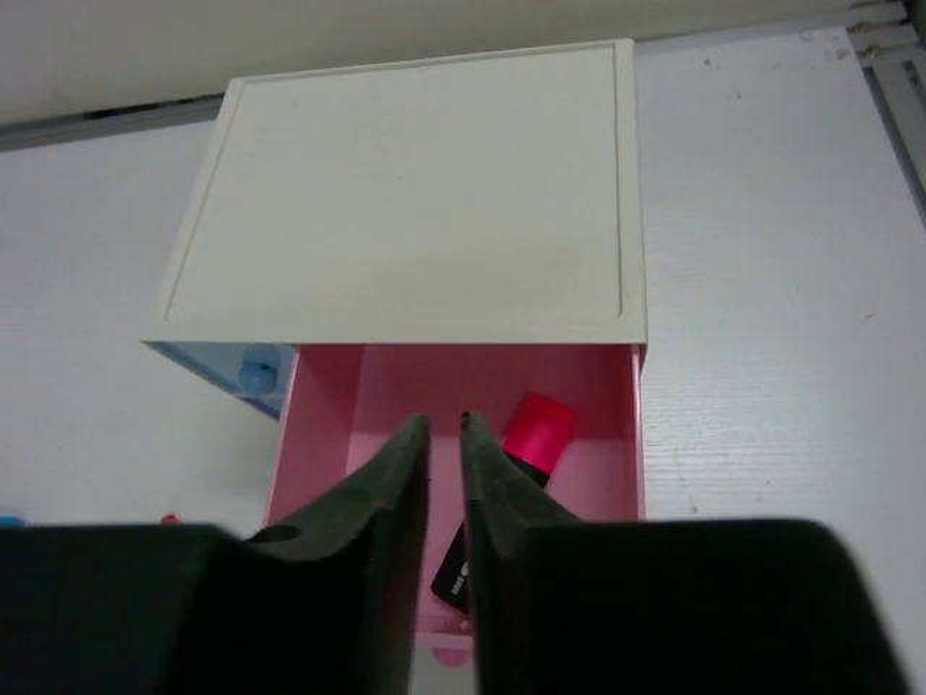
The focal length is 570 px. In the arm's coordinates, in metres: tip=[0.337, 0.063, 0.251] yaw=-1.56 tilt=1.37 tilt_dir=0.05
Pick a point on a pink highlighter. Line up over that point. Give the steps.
Pink highlighter: at (541, 427)
Going straight down, the gripper lands at: (534, 556)
Offset right in the image: about 0.016 m
Offset up in the image: about 0.043 m
Image right, in the arm's axes = (cos(yaw), sin(yaw)) = (cos(-1.56), sin(-1.56)) = (0.011, -1.000)
Image up, in the arm's axes = (-sin(yaw), cos(yaw)) = (1.000, 0.011)
Move = offset right * image right + offset up * image up = 0.016 * (0.011, -1.000) + 0.043 * (1.000, 0.011) = (0.043, -0.016) m
New position = tip + move = (0.337, 0.063) + (0.043, -0.016) = (0.380, 0.047) m
Distance to move = sqrt(0.043^2 + (-0.016)^2) = 0.046 m
Already lined up (within 0.02 m)? 0.046 >= 0.02, so no
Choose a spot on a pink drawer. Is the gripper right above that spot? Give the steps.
Pink drawer: at (352, 391)
Going straight down, the gripper lands at: (534, 556)
Offset right in the image: about -0.083 m
Offset up in the image: about 0.073 m
Image right, in the arm's axes = (cos(yaw), sin(yaw)) = (cos(-1.56), sin(-1.56)) = (0.011, -1.000)
Image up, in the arm's axes = (-sin(yaw), cos(yaw)) = (1.000, 0.011)
Move = offset right * image right + offset up * image up = -0.083 * (0.011, -1.000) + 0.073 * (1.000, 0.011) = (0.072, 0.084) m
New position = tip + move = (0.337, 0.063) + (0.072, 0.084) = (0.409, 0.147) m
Distance to move = sqrt(0.072^2 + 0.084^2) = 0.111 m
Lined up (within 0.02 m)? 0.111 >= 0.02, so no
